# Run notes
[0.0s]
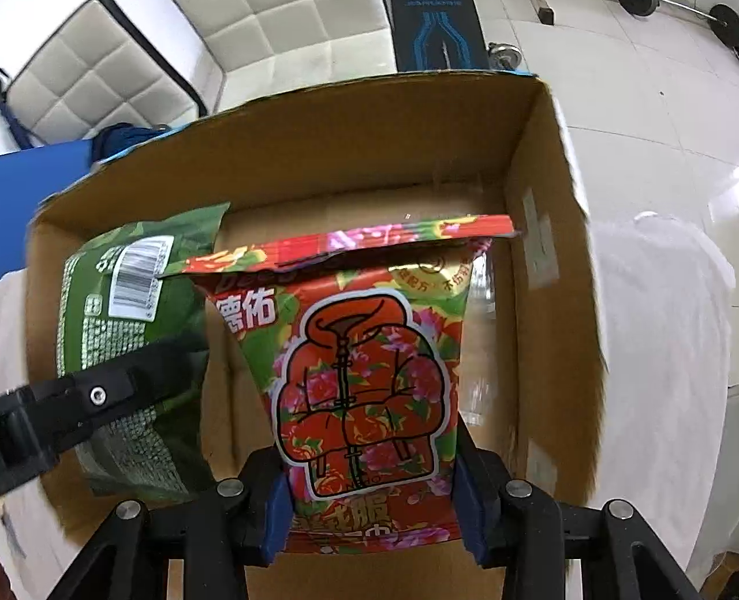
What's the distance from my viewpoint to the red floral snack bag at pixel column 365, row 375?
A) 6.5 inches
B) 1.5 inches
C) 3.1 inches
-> C
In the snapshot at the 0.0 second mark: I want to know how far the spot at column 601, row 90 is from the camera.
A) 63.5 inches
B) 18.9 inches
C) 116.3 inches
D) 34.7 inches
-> D
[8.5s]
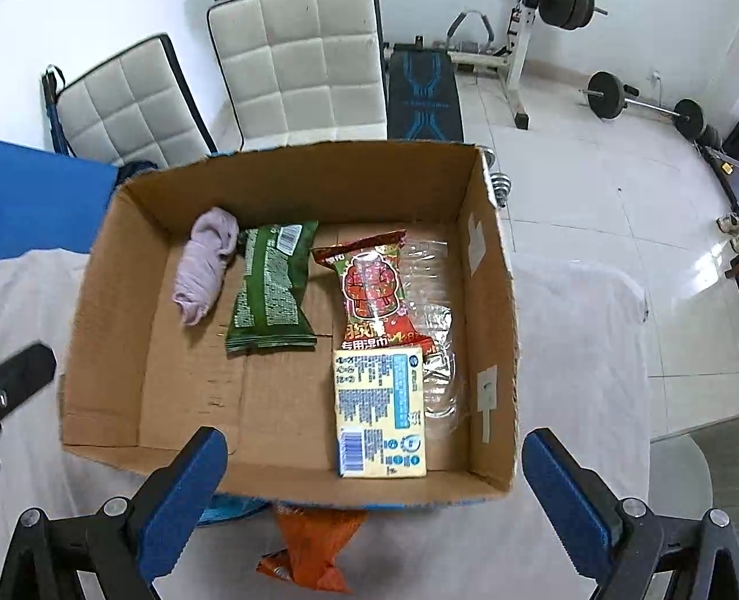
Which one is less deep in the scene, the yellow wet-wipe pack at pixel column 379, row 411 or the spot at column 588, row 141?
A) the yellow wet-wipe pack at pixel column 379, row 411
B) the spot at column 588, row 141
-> A
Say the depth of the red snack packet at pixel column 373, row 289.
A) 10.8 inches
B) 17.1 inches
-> A
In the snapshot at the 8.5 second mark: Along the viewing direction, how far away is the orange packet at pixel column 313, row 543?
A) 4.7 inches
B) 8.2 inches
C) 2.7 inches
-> B
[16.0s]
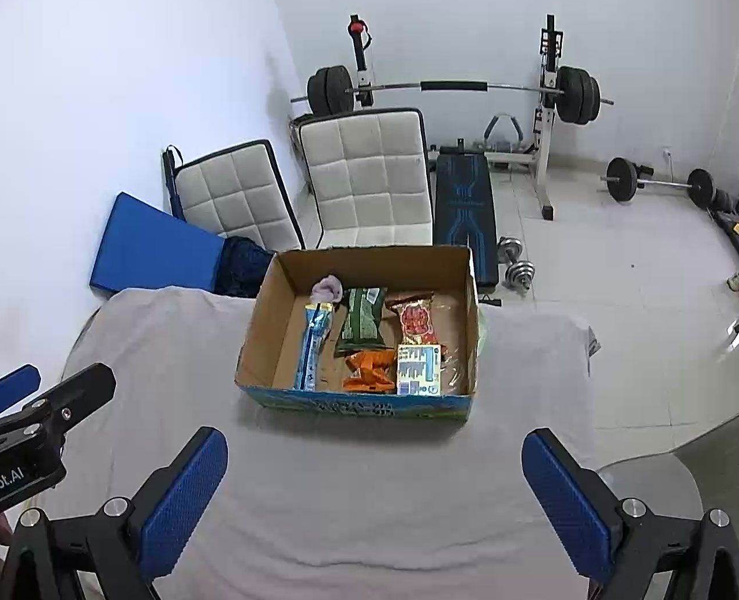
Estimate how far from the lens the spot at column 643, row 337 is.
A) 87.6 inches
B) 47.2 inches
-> B
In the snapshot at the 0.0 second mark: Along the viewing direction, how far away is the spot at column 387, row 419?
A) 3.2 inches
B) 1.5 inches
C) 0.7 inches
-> A
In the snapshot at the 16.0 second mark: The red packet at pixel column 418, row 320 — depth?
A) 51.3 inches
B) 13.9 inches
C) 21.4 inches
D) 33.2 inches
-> C
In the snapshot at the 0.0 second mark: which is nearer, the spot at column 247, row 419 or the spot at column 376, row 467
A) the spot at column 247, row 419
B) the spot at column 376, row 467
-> B
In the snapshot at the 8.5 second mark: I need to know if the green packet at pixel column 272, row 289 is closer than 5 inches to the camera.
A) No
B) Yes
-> A
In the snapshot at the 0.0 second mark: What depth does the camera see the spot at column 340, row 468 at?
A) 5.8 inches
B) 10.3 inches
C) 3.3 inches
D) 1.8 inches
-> C
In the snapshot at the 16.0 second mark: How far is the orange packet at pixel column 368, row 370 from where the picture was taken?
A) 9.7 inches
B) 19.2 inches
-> B
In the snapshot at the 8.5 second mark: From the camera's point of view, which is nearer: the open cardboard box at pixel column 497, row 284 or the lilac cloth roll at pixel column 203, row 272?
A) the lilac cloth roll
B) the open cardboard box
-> B
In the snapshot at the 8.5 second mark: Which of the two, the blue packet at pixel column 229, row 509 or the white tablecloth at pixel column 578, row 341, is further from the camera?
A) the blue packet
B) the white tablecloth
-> B
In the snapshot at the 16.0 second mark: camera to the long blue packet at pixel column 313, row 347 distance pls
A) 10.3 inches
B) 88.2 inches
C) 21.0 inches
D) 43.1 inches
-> C
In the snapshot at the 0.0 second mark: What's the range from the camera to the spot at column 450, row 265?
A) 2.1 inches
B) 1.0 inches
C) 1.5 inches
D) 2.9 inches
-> D
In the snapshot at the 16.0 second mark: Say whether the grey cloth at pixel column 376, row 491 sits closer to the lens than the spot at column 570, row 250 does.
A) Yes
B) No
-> A
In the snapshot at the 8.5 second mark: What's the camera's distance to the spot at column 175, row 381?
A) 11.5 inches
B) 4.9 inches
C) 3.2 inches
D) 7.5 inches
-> A
